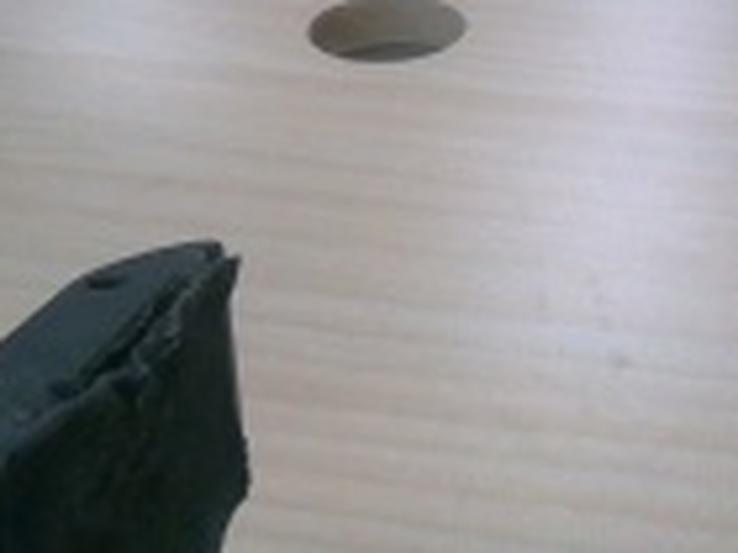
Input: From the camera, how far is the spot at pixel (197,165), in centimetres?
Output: 30.8 cm
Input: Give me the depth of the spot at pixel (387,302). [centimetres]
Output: 25.5 cm
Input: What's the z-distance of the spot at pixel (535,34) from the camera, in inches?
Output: 14.1 in
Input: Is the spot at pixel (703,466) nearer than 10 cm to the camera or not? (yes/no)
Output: no
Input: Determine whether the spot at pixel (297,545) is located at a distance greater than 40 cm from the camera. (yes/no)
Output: no
